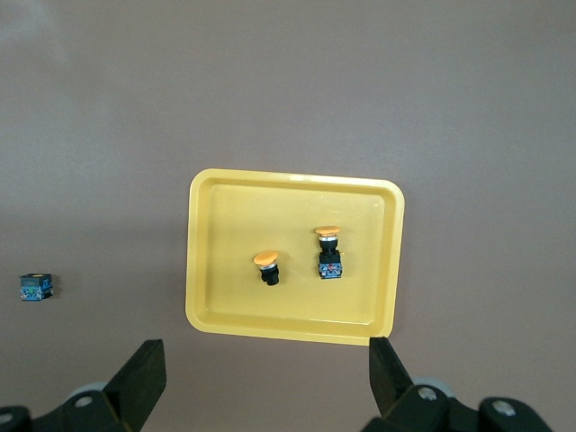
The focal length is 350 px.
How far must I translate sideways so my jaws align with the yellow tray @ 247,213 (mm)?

56mm to the left, more or less.

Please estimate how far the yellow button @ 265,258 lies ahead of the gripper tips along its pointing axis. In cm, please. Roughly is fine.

38cm forward.

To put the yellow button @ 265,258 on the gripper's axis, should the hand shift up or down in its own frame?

Move down.

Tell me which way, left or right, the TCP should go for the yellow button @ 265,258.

My answer: left.

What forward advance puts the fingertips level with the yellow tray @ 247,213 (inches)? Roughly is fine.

About 16in, forward only.

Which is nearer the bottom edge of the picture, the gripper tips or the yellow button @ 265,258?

The gripper tips are nearer the bottom of the picture than the yellow button @ 265,258.

